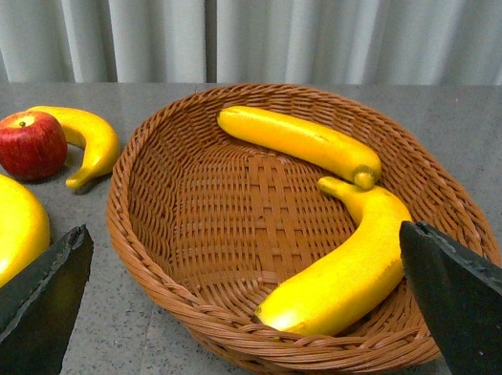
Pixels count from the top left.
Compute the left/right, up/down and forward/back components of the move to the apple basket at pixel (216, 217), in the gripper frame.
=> right by 0.3 centimeters, down by 14.7 centimeters and forward by 18.4 centimeters
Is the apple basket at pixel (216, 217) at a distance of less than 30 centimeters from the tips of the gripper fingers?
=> yes
